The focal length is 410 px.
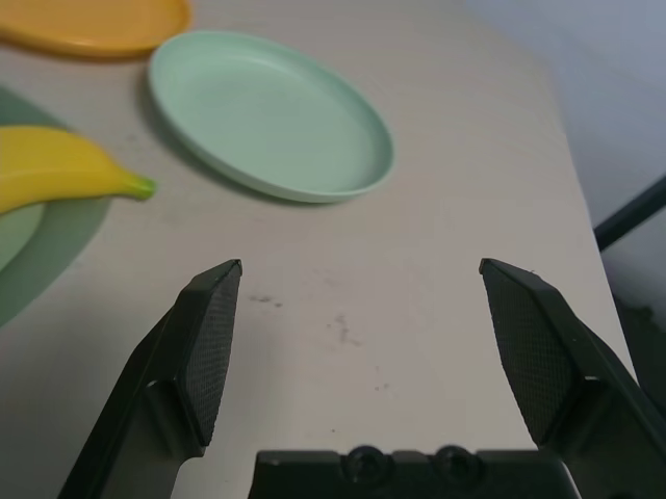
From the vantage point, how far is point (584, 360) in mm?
79

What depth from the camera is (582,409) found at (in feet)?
0.258

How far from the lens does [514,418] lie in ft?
0.834

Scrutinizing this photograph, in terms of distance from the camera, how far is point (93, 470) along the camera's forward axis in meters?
0.062

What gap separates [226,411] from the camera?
187 millimetres

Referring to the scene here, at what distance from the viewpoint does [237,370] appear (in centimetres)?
20.0

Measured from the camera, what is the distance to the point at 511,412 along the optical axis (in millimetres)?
256

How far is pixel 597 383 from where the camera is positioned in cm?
7.6
